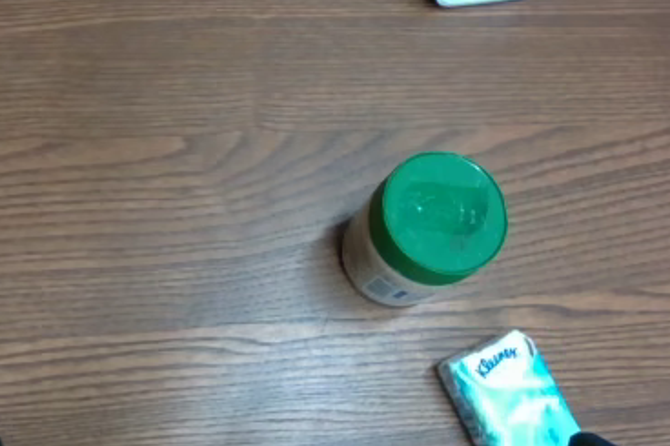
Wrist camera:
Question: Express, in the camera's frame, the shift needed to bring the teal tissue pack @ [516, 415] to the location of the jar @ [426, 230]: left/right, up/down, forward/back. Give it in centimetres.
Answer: 5.9 cm to the left; 10.1 cm up; 3.7 cm back

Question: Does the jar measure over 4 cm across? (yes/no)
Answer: yes

